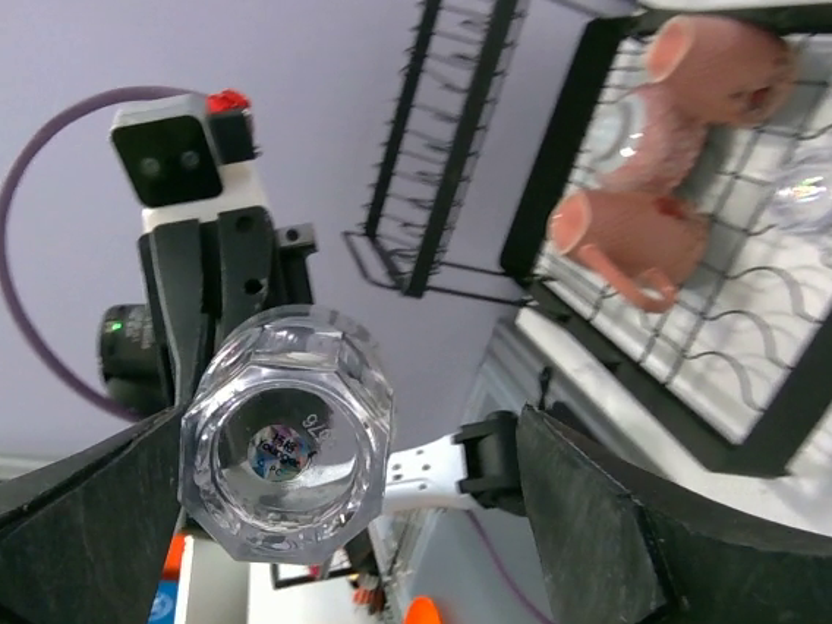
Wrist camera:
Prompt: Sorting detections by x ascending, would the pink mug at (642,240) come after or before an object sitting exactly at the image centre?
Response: After

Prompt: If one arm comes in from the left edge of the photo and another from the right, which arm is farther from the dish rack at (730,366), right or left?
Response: Left

